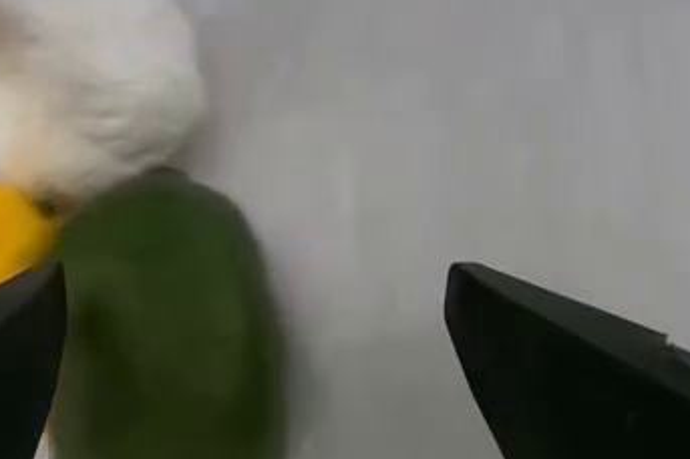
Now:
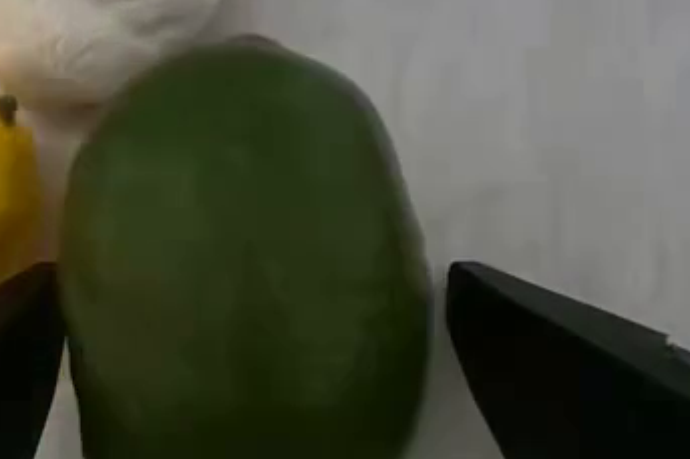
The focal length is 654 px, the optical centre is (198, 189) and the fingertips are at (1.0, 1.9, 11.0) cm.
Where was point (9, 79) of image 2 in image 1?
[33, 193]
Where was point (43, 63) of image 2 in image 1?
[56, 183]
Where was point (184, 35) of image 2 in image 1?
[159, 158]
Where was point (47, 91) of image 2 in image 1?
[61, 202]
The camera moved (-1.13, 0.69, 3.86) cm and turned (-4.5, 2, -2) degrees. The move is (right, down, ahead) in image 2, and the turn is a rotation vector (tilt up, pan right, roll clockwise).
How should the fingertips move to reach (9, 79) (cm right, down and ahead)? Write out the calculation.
Same point in image 1: (33, 193)
Lens distortion: small
With the camera's turn undone = (33, 193) rotated by (4.5, -2, 2) degrees = (9, 135)
Parallax in y = 135 - 79 = 56 px
Pixels from centre = 135 - 189 = -54 px
Depth = (focal length * move down - pixels from centre * move ahead) / parallax = (654 * 0.69 - (-54) * 3.86) / 56 = (451.26 - (-208.44)) / 56 = 659.7 / 56 = 11.8 cm
Right of the camera = (x - centre x) * depth / focal length = (9 - 198) * 11.8 / 654 = -3.4 cm
Down from the camera = (y - centre y) * depth / focal length = (79 - 189) * 11.8 / 654 = -2.0 cm
Offset = (right, down, depth) - fingertips = (-3.4, -2.0, 11.8) - (1.0, 1.9, 11.0) = (-4.4, -3.9, 0.8) cm
Would the fingertips close on that exact spot? no
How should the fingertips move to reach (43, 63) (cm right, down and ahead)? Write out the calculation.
Same point in image 1: (56, 183)
Lens distortion: small
With the camera's turn undone = (56, 183) rotated by (4.5, -2, 2) degrees = (32, 126)
Parallax in y = 126 - 63 = 63 px
Pixels from centre = 126 - 189 = -63 px
Depth = (focal length * move down - pixels from centre * move ahead) / parallax = (654 * 0.69 - (-63) * 3.86) / 63 = (451.26 - (-243.18)) / 63 = 694.44 / 63 = 11.0 cm
Right of the camera = (x - centre x) * depth / focal length = (43 - 198) * 11.0 / 654 = -2.6 cm
Down from the camera = (y - centre y) * depth / focal length = (63 - 189) * 11.0 / 654 = -2.1 cm
Offset = (right, down, depth) - fingertips = (-2.6, -2.1, 11.0) - (1.0, 1.9, 11.0) = (-3.6, -4.0, 0.0) cm
Would the fingertips close on that exact spot? no
